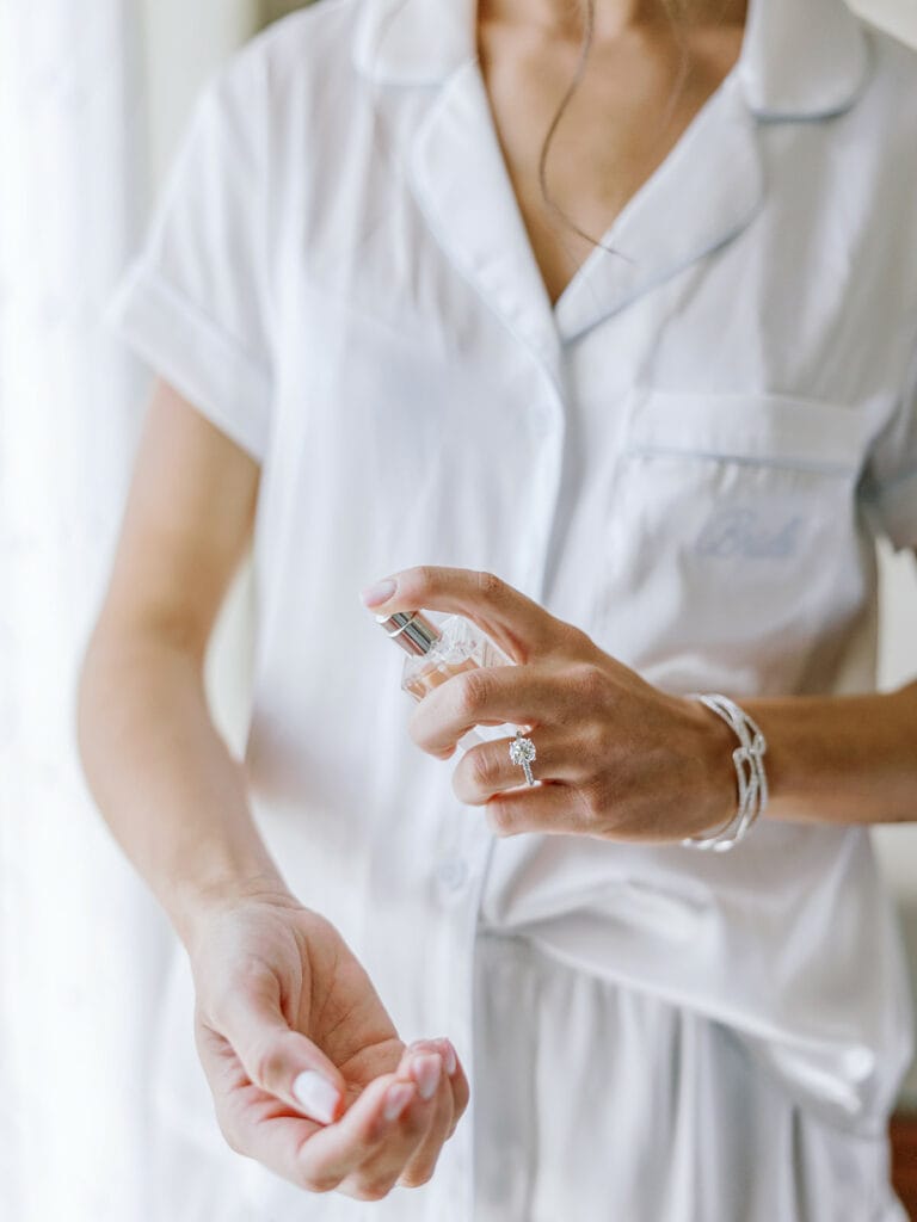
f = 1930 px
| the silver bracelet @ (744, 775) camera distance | 32 inches |
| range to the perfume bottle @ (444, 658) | 28 inches |
